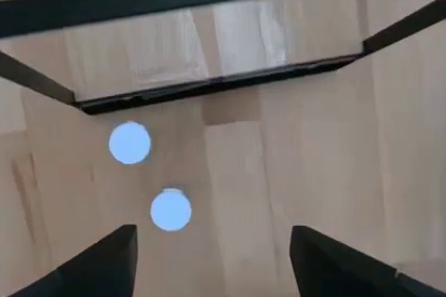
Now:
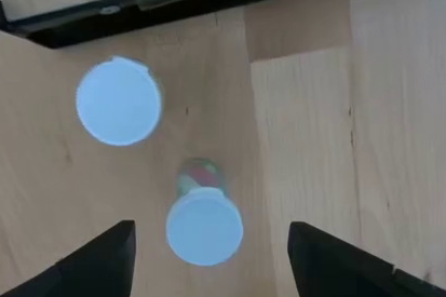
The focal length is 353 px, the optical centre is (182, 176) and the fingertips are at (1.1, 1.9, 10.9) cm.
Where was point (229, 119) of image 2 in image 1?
[191, 159]
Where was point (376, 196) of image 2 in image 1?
[281, 206]
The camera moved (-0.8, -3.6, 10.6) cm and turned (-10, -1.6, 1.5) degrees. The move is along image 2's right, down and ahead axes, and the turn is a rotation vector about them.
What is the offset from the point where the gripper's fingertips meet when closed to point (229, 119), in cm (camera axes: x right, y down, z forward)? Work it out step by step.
Same point in image 1: (191, 159)
Lens distortion: small
Without the rotation = (191, 159) rotated by (10, 1.6, -1.5) degrees = (200, 96)
Disparity in x = 200 - 229 = -29 px
Pixels from centre = 200 - 182 = 18 px
Depth = (focal length · move right - pixels from centre · move ahead) / disparity = (353 · (-0.8) - 18 · 10.6) / (-29) = (-282.4 - 190.8) / (-29) = -473.2 / (-29) = 16.3 cm
Right of the camera = (x - centre x) · depth / focal length = (229 - 182) · 16.3 / 353 = 2.2 cm
Down from the camera = (y - centre y) · depth / focal length = (119 - 176) · 16.3 / 353 = -2.6 cm
Offset = (right, down, depth) - fingertips = (2.2, -2.6, 16.3) - (1.1, 1.9, 10.9) = (1.1, -4.5, 5.4) cm
Is that point where the fingertips would close? no
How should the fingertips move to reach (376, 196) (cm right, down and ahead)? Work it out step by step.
Same point in image 1: (281, 206)
Lens distortion: small
Without the rotation = (281, 206) rotated by (10, 1.6, -1.5) degrees = (292, 141)
Disparity in x = 292 - 376 = -84 px
Pixels from centre = 292 - 182 = 110 px
Depth = (focal length · move right - pixels from centre · move ahead) / disparity = (353 · (-0.8) - 110 · 10.6) / (-84) = (-282.4 - 1166) / (-84) = -1448.4 / (-84) = 17.2 cm
Right of the camera = (x - centre x) · depth / focal length = (376 - 182) · 17.2 / 353 = 9.5 cm
Down from the camera = (y - centre y) · depth / focal length = (196 - 176) · 17.2 / 353 = 1.0 cm
Offset = (right, down, depth) - fingertips = (9.5, 1.0, 17.2) - (1.1, 1.9, 10.9) = (8.4, -0.9, 6.3) cm
Is that point where the fingertips would close? no
